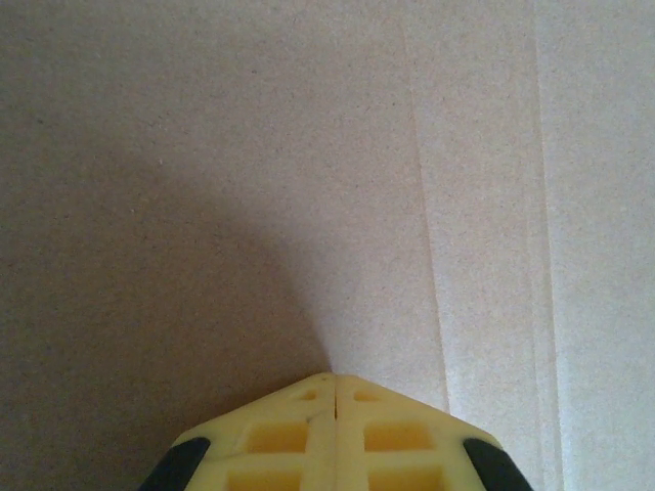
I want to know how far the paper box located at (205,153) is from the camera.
Approximately 7.8 centimetres.
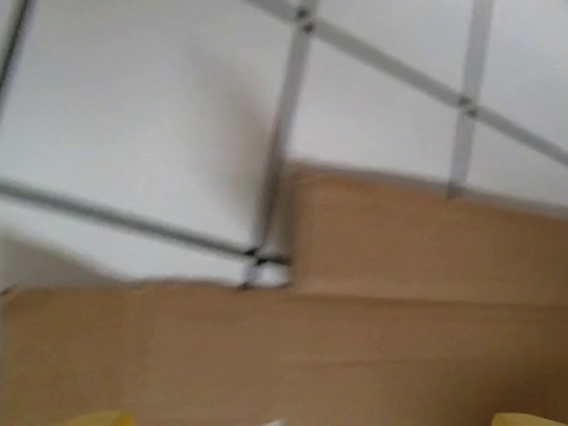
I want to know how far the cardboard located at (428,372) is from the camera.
Approximately 27.2 centimetres.
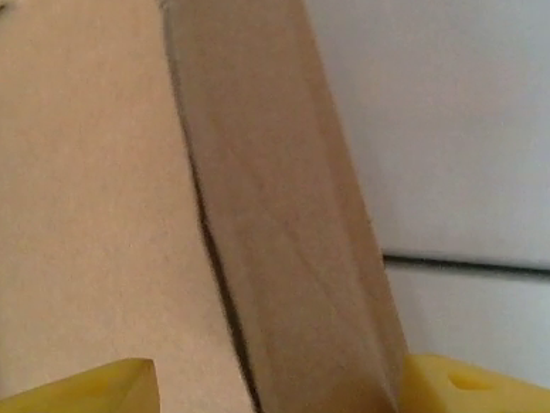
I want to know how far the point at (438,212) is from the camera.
Approximately 16.1 centimetres.
